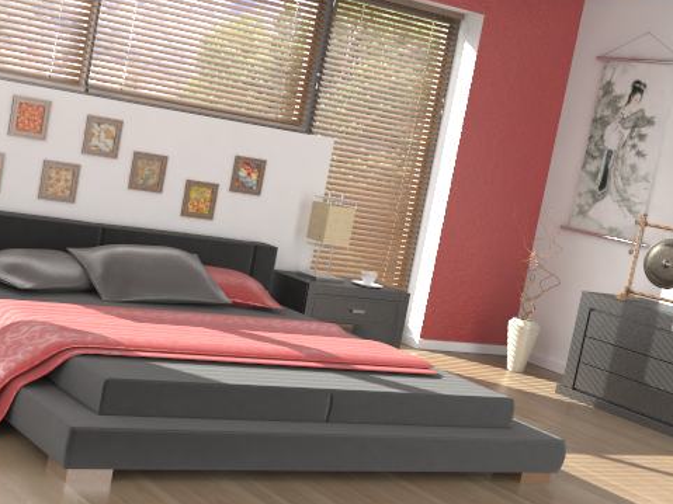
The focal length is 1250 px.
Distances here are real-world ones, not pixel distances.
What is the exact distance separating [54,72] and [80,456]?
10.1ft

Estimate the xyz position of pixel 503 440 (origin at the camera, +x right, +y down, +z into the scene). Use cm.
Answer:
(64, 73, 489)

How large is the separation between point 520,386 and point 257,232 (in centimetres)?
176

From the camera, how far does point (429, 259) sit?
26.1 ft

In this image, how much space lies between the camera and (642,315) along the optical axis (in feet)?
22.6

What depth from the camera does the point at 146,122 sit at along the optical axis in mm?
6464

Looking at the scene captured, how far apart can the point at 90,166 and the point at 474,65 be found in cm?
266

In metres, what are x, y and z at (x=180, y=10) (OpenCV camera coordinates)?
(-0.85, -1.31, 6.76)

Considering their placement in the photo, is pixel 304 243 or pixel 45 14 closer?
pixel 45 14

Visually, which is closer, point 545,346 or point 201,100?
point 201,100

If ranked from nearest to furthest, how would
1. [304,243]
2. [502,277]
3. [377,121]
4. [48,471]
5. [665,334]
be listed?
[48,471]
[665,334]
[304,243]
[377,121]
[502,277]

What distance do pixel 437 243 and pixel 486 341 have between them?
2.71ft

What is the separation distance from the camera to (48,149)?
6175mm

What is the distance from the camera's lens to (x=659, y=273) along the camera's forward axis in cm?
708

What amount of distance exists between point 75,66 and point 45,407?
9.65 ft

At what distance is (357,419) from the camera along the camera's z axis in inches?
183

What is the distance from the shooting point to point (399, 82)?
771cm

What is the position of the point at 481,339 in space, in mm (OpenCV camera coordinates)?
(936, 570, 8248)

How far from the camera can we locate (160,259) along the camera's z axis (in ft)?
19.2

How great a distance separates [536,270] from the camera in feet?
27.3

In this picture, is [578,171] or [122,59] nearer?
[122,59]

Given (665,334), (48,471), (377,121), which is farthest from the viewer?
(377,121)

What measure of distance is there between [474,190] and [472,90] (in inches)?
24.7
